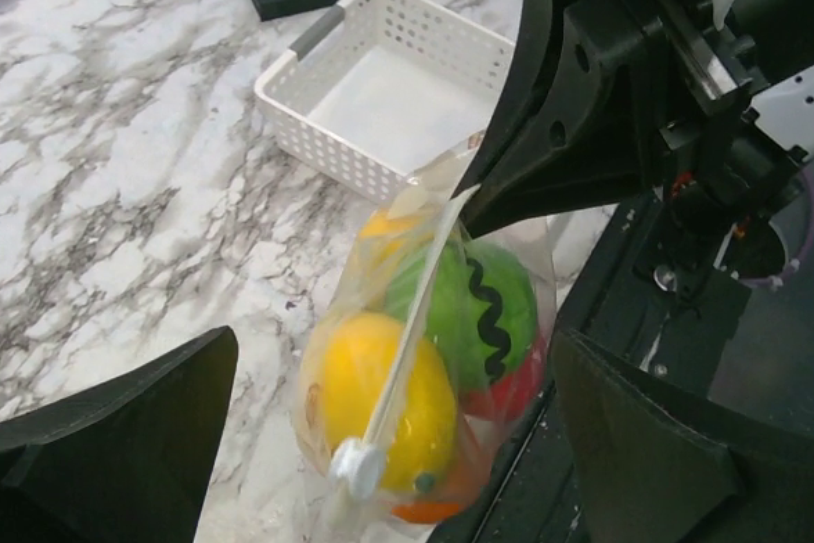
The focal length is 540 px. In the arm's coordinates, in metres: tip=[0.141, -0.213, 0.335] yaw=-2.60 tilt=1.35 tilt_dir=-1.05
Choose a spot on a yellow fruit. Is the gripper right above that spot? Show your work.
Yellow fruit: at (363, 345)
Where the gripper would land: (386, 389)
Gap right in the image ~ -0.009 m
Gap up in the image ~ 0.020 m
Image right, in the arm's axes = (cos(yaw), sin(yaw)) = (cos(-2.60), sin(-2.60)) = (-0.857, -0.516)
Image up, in the arm's axes = (-sin(yaw), cos(yaw)) = (0.516, -0.857)
Move = gap right * image right + gap up * image up = -0.009 * (-0.857, -0.516) + 0.020 * (0.516, -0.857) = (0.018, -0.012) m
Goal = tip + move = (0.141, -0.213) + (0.018, -0.012) = (0.159, -0.225) m
Distance to move = sqrt(0.018**2 + (-0.012)**2) = 0.022 m
Lined up (within 0.02 m)? 0.022 >= 0.02, so no
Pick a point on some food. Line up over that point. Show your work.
Food: at (483, 306)
Where the gripper would land: (386, 389)
Gap right in the image ~ 0.045 m
Gap up in the image ~ 0.050 m
Image right, in the arm's axes = (cos(yaw), sin(yaw)) = (cos(-2.60), sin(-2.60)) = (-0.857, -0.516)
Image up, in the arm's axes = (-sin(yaw), cos(yaw)) = (0.516, -0.857)
Move = gap right * image right + gap up * image up = 0.045 * (-0.857, -0.516) + 0.050 * (0.516, -0.857) = (-0.013, -0.066) m
Goal = tip + move = (0.141, -0.213) + (-0.013, -0.066) = (0.128, -0.279) m
Distance to move = sqrt((-0.013)**2 + (-0.066)**2) = 0.067 m
Lined up to begin with (within 0.02 m)? 0.067 >= 0.02, so no
